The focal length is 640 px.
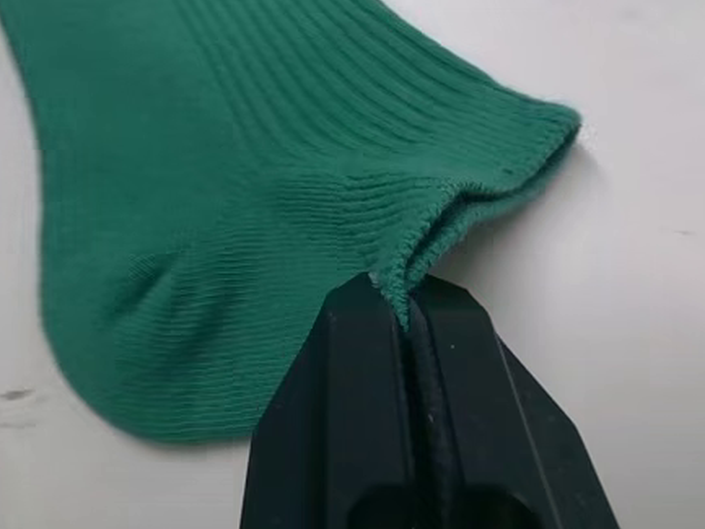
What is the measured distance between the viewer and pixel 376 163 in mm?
112

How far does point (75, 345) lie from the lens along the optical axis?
11.4cm

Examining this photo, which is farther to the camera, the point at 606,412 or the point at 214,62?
the point at 214,62

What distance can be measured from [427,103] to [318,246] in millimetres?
36

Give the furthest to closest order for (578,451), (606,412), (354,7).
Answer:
(354,7)
(606,412)
(578,451)

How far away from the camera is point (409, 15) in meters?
0.135

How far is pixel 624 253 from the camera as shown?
0.107 metres

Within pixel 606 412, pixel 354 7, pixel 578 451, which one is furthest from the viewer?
pixel 354 7

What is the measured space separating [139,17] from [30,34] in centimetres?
2.7

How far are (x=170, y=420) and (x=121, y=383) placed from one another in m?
0.011

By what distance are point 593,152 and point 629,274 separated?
23mm

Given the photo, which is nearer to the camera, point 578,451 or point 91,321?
point 578,451

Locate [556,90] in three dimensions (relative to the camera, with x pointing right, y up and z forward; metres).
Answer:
(0.039, 0.033, 0.121)

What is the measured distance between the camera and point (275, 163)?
11.9 cm

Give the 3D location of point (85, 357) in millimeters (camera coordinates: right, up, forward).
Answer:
(-48, -16, 113)

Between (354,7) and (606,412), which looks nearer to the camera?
(606,412)

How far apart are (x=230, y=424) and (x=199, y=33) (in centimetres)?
8.4

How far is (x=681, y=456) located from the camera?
0.097 m

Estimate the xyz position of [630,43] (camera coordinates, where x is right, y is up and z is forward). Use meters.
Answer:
(0.054, 0.043, 0.122)

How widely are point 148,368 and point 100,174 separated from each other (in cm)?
4.4

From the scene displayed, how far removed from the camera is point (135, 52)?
0.448ft

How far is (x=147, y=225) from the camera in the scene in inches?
4.74

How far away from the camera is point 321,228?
0.111 m
